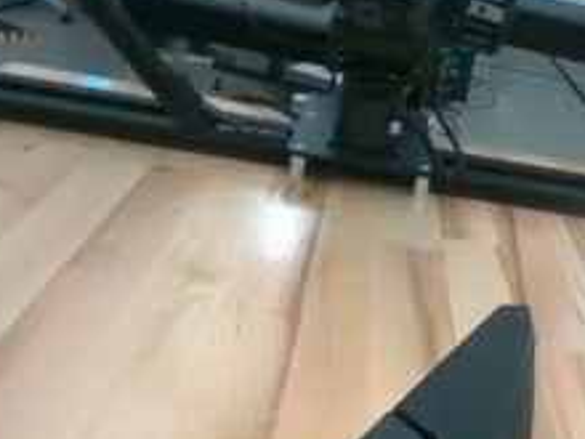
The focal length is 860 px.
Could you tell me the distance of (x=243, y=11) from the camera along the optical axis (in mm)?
1153

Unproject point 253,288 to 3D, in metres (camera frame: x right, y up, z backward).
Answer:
(-0.020, -0.042, -0.548)

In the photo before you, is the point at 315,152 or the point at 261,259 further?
the point at 315,152

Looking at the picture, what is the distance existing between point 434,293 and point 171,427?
218mm

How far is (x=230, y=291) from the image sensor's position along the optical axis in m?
0.545

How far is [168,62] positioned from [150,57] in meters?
0.015

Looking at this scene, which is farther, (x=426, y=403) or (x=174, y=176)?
(x=174, y=176)

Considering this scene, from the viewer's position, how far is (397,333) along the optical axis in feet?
1.693

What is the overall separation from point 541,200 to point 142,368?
0.431 metres

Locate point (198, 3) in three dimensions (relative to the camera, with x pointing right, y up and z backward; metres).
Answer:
(-0.114, 0.277, -1.158)

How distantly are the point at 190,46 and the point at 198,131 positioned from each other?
44.5cm

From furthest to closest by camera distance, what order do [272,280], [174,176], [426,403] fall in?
1. [174,176]
2. [272,280]
3. [426,403]

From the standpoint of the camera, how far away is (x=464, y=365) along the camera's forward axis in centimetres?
8.3

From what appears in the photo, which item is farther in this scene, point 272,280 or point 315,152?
point 315,152

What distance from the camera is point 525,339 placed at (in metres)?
0.090

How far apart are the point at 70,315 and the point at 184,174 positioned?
0.240 meters

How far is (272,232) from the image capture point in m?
0.635

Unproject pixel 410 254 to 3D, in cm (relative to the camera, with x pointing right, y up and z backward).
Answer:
(8.7, -2.5, -62.9)

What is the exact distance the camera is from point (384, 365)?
1.574ft

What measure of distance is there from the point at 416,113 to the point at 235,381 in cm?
39.5

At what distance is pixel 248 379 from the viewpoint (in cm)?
45.8

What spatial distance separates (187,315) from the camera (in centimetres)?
51.3

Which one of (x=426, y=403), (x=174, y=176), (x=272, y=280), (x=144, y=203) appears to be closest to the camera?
(x=426, y=403)
